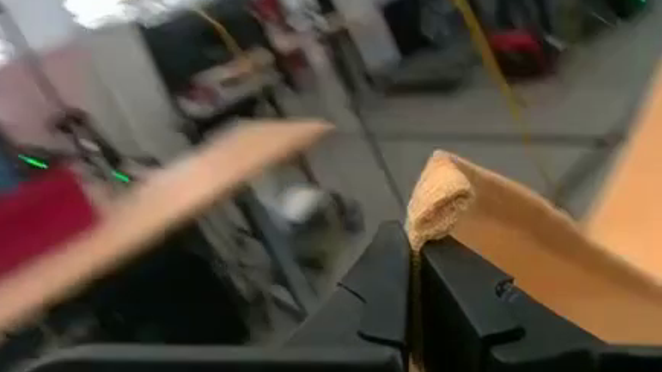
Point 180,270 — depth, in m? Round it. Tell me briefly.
That's 2.2 m.
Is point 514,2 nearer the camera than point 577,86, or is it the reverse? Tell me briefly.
The nearer one is point 577,86.
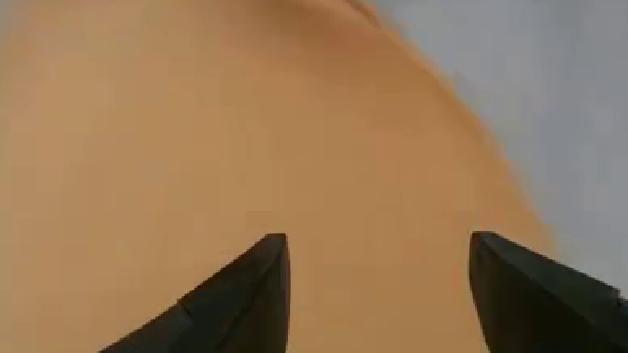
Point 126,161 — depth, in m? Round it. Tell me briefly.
That's 0.3 m.
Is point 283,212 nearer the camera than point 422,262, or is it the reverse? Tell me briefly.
The nearer one is point 422,262.
